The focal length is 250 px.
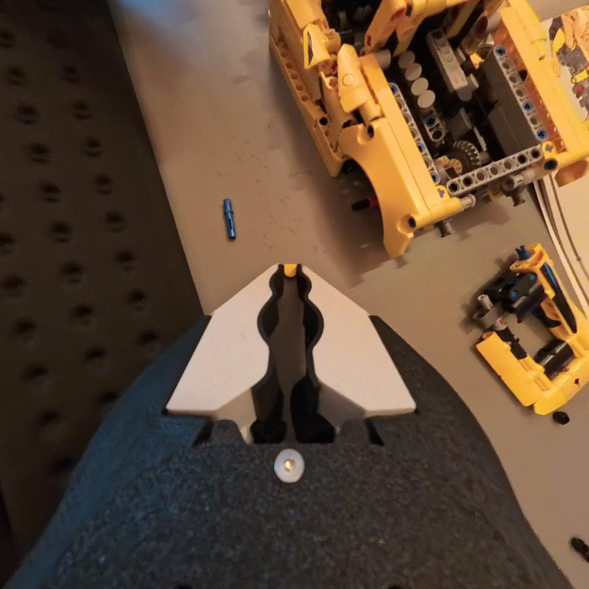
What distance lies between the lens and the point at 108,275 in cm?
12.5

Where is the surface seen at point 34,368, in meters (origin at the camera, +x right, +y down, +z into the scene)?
(-0.120, 0.034, 0.114)

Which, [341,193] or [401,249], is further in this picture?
[341,193]

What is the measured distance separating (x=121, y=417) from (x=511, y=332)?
21.2cm

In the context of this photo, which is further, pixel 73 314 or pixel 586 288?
pixel 586 288

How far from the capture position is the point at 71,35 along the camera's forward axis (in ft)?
0.443

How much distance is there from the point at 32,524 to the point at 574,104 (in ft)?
1.256

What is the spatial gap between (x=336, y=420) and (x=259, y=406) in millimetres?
22

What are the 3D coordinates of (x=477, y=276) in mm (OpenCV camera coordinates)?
(121, -12, 165)

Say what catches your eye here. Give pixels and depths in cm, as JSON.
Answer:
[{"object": "grey table", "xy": [222, 125], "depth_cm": 15.9}, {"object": "blue pin", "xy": [229, 218], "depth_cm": 15.0}, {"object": "dark perforated mat", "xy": [61, 190], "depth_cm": 12.5}]

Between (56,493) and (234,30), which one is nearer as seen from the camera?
(56,493)

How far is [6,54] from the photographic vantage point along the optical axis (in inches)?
4.99

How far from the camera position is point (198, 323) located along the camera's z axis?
0.091m

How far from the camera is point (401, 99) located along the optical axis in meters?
0.122

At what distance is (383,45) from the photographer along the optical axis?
0.120m

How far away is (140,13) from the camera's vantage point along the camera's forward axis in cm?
16.0

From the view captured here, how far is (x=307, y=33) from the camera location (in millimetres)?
122

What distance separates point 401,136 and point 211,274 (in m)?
0.123
